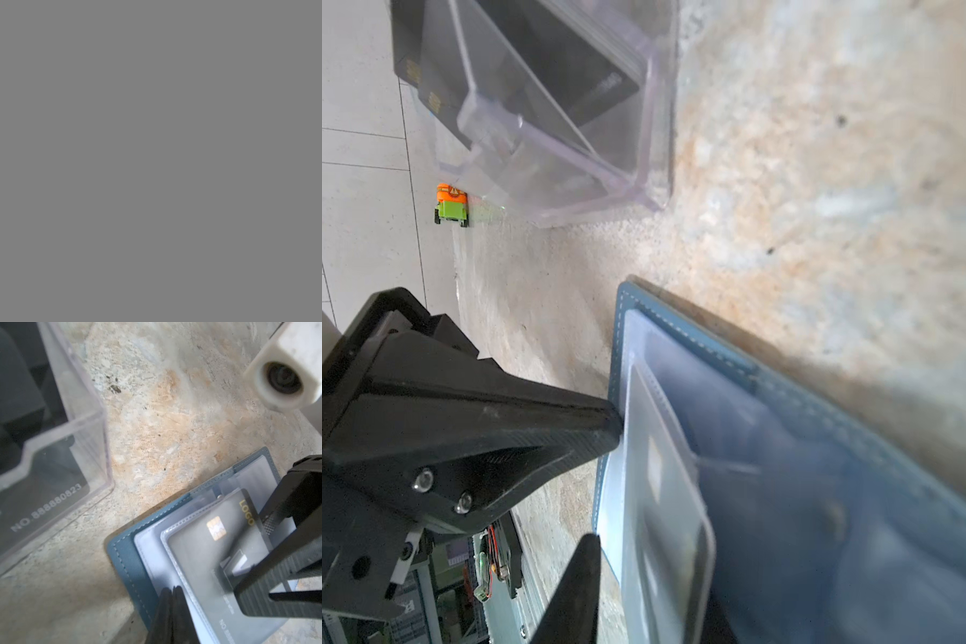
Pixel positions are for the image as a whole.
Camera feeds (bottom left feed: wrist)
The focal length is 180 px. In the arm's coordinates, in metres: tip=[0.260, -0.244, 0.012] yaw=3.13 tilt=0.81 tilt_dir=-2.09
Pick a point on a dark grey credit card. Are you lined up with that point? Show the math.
Dark grey credit card: at (213, 545)
Spot straight below the gripper: (161, 593)
Offset right in the picture ≈ 0.022 m
Offset up in the picture ≈ 0.024 m
Picture right, in the arm's axes = (cos(yaw), sin(yaw)) = (cos(3.13), sin(3.13)) = (-1.000, 0.012)
Picture up, in the arm's axes = (-sin(yaw), cos(yaw)) = (-0.012, -1.000)
Move = offset right · picture right + offset up · picture up = 0.022 · (-1.000, 0.012) + 0.024 · (-0.012, -1.000) = (-0.022, -0.024) m
Target = tip + move = (0.260, -0.244) + (-0.022, -0.024) = (0.238, -0.268) m
Length of the move = √((-0.022)² + (-0.024)²) = 0.033 m
Lined up (within 0.02 m)? 0.033 ≥ 0.02, so no
